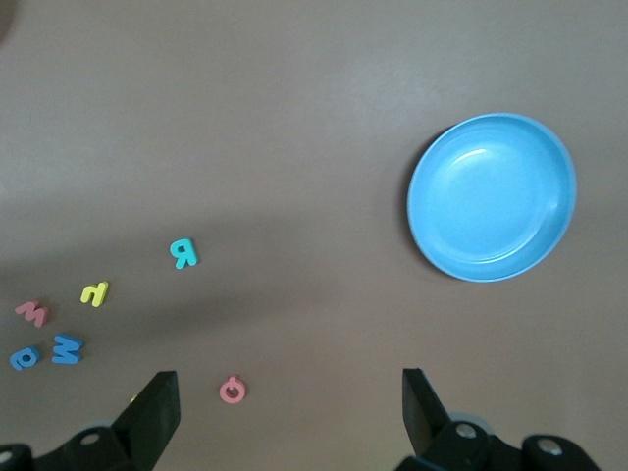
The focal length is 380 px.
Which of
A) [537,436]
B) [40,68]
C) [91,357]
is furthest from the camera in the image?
[91,357]

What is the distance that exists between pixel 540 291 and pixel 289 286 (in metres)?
0.32

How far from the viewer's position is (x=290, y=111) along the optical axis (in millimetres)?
434

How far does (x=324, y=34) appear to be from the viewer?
419 mm

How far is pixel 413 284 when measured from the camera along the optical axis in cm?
48.1

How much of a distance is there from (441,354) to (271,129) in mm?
361

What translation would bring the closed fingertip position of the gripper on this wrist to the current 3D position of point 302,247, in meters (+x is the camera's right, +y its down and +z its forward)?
(-0.006, -0.047, 0.303)

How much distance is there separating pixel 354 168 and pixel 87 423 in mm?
489

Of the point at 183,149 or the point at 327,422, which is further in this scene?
the point at 327,422

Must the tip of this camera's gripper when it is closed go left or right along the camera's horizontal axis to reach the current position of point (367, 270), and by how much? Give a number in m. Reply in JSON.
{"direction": "right", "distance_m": 0.075}

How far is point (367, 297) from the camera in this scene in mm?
483

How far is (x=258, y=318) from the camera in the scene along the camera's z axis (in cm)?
48.3

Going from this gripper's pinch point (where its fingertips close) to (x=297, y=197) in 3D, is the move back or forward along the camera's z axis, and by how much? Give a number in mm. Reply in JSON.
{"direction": "forward", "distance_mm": 290}

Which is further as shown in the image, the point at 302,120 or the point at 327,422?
the point at 327,422

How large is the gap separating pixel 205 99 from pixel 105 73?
113mm

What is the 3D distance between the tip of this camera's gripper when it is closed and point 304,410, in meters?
0.39

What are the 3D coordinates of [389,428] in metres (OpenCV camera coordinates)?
(0.101, 0.265, 0.522)

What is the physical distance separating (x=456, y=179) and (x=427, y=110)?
8.8 centimetres

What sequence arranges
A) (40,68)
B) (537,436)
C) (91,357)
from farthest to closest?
1. (91,357)
2. (40,68)
3. (537,436)

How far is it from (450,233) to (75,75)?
470mm

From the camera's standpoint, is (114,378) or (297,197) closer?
(297,197)

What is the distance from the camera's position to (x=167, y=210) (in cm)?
45.2

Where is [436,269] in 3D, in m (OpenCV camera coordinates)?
(0.151, 0.041, 0.478)

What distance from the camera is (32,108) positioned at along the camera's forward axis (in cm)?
42.4

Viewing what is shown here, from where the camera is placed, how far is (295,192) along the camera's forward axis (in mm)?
453

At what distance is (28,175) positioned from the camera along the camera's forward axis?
1.437 ft

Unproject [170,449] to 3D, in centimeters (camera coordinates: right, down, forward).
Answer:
(-20.1, 29.4, 51.9)
